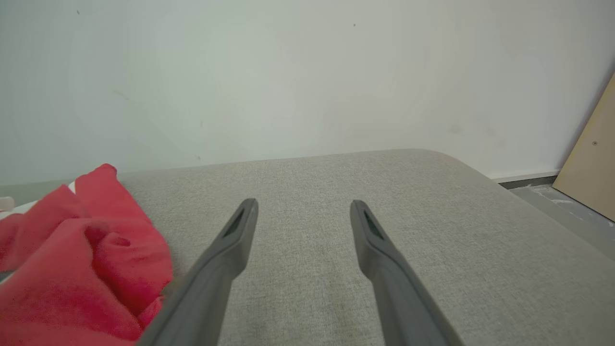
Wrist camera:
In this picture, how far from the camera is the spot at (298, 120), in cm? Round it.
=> around 61 cm
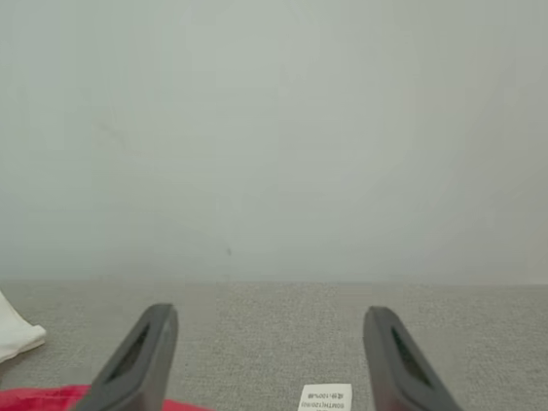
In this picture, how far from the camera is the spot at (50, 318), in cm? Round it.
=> around 35 cm
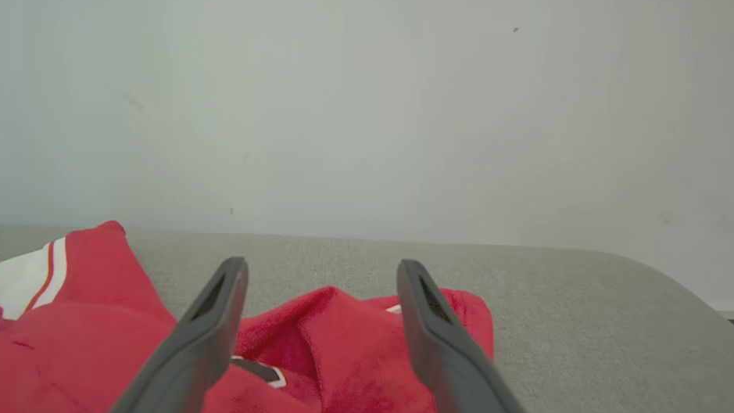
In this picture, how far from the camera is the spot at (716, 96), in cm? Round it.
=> around 59 cm
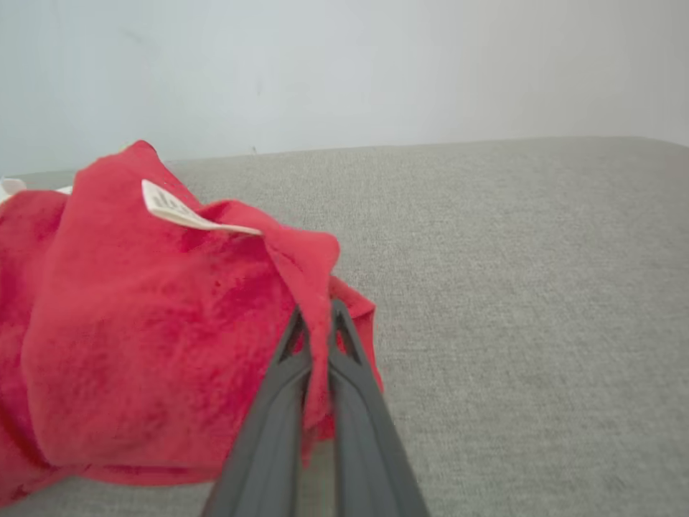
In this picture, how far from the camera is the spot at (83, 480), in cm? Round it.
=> around 12 cm
